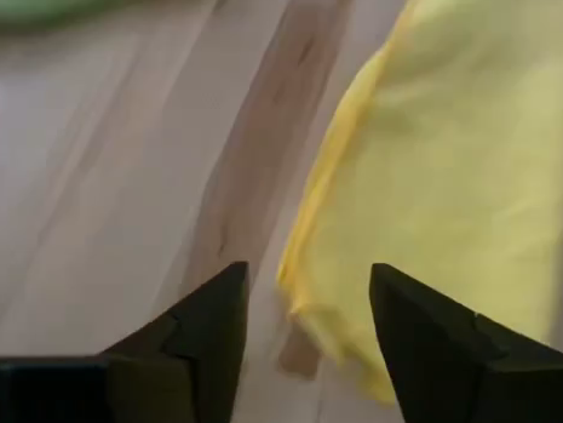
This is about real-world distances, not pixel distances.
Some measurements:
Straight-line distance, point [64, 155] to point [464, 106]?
9.7 inches.
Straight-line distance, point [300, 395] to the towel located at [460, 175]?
6.3 inches.
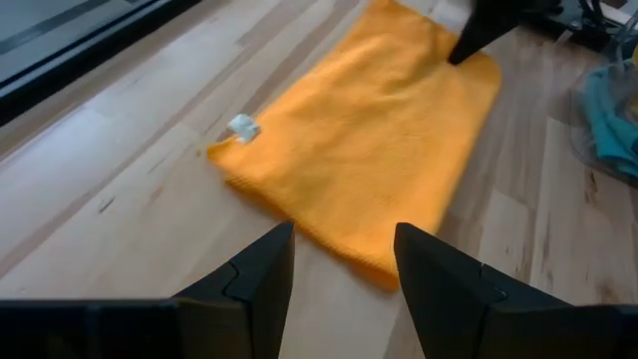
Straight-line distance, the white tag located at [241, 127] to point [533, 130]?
12.0 inches.
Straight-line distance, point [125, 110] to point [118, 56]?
2.7 inches.
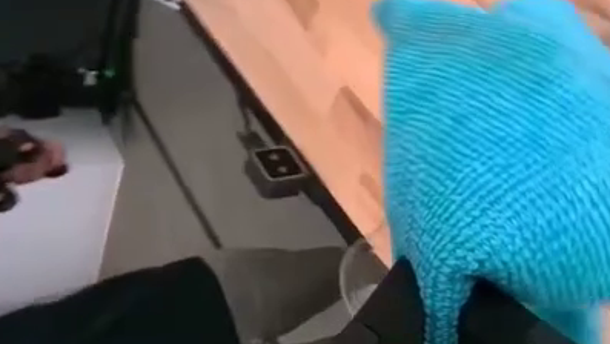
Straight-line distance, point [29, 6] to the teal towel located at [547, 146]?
32.2 inches.
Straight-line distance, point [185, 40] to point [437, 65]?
24.1 inches.
